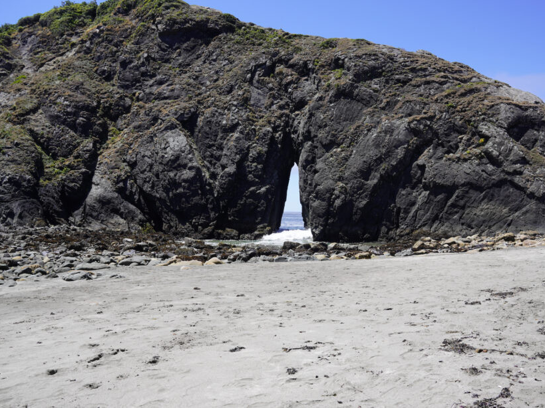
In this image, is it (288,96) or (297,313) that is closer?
(297,313)

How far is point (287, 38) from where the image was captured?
3967cm

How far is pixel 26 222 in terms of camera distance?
107ft

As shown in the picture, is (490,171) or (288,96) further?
(288,96)

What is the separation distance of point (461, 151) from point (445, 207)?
4174mm

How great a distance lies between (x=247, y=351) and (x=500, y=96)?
30.7m

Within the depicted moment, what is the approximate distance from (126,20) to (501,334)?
167 feet

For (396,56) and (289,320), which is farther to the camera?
(396,56)

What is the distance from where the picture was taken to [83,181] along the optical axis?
1427 inches

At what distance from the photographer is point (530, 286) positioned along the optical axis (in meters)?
7.94

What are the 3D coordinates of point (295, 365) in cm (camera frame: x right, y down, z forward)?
(28, 193, 475)

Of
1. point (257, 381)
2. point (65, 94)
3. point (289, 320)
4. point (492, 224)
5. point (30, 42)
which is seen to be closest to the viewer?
point (257, 381)

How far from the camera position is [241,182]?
34.7 m

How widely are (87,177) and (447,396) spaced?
3782 centimetres

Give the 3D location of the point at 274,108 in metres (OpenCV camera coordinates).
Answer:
(0.21, -8.66, 36.31)

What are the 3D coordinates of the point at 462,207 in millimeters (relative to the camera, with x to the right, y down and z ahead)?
(13043, 253, 26732)

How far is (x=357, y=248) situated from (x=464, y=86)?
17996 mm

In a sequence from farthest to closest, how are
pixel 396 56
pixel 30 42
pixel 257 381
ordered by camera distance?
pixel 30 42, pixel 396 56, pixel 257 381

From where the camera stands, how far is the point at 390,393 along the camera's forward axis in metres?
3.89

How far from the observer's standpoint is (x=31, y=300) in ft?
30.9

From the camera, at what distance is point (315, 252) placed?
64.0 feet

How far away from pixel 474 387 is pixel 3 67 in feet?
184

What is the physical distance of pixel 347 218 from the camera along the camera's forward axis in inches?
1196
